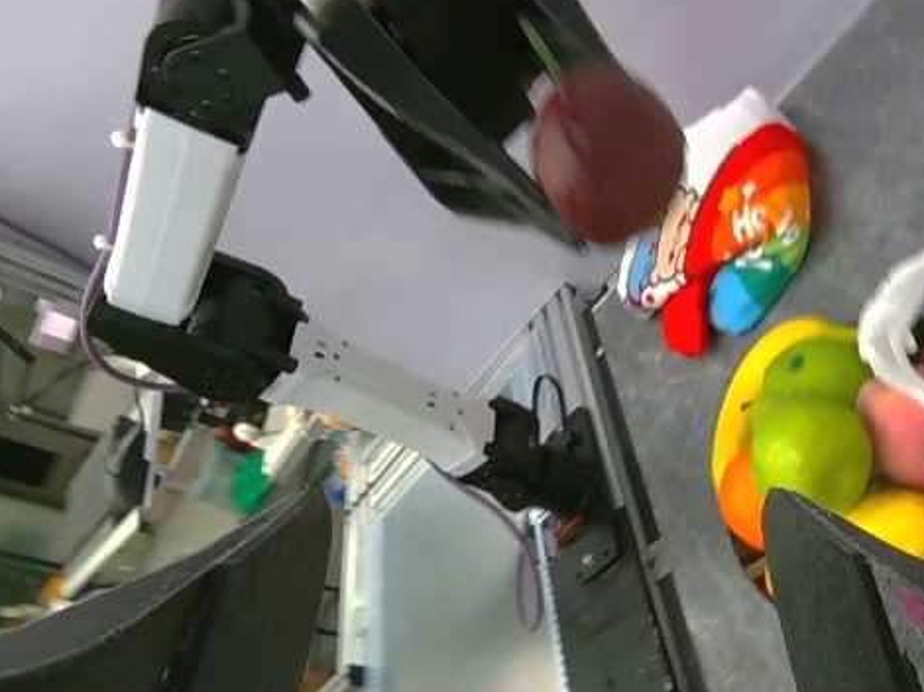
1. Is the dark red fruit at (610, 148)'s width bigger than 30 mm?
yes
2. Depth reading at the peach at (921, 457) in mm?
It's about 443 mm away.
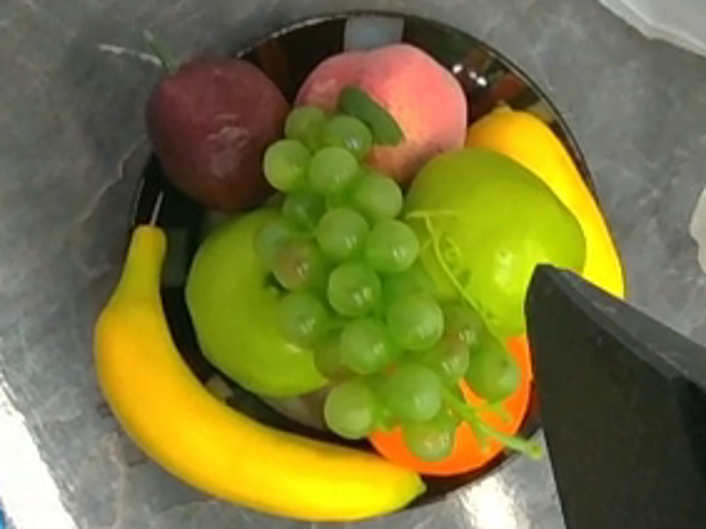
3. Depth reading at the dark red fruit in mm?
It's about 374 mm away.
